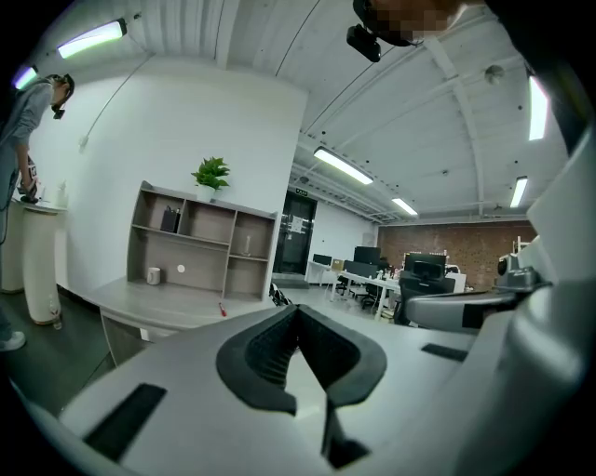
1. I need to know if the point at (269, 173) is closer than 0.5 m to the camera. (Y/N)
N
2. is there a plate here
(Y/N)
N
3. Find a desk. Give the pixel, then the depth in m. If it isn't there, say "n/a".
(176, 306), 0.51 m
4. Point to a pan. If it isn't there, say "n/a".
n/a
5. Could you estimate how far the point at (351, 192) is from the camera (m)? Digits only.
3.40
